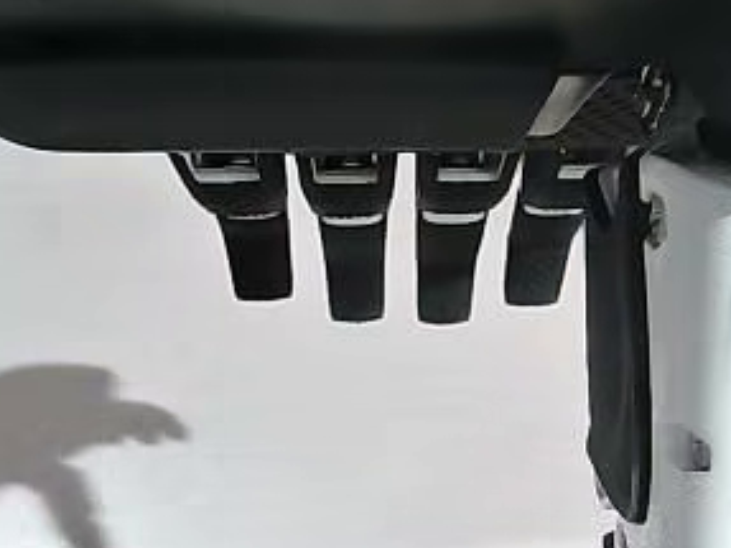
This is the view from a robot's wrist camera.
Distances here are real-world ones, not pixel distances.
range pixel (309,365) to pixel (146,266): 13.1 cm
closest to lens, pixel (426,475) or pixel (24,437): Pixel (24,437)
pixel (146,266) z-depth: 57.3 cm
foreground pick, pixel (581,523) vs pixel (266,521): Pixel (266,521)
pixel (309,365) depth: 60.1 cm
